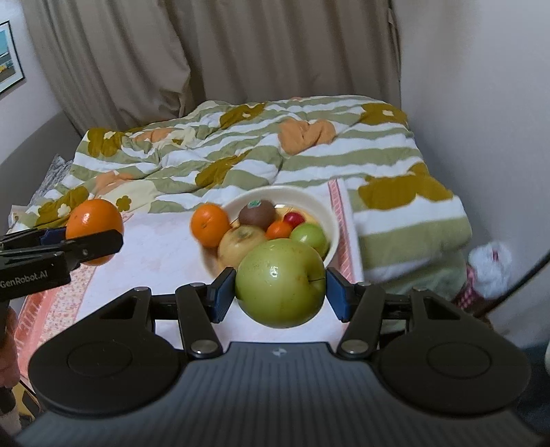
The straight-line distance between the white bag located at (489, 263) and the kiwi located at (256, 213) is 63.8 cm.
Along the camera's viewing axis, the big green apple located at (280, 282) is 11.4 cm out.
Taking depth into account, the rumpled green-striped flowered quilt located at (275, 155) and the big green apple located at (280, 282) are 76.3 cm apart.
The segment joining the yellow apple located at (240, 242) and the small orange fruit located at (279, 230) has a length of 6.4 cm.
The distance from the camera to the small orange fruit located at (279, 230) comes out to 34.8 cm.
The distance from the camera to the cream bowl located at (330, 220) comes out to 35.8 cm.
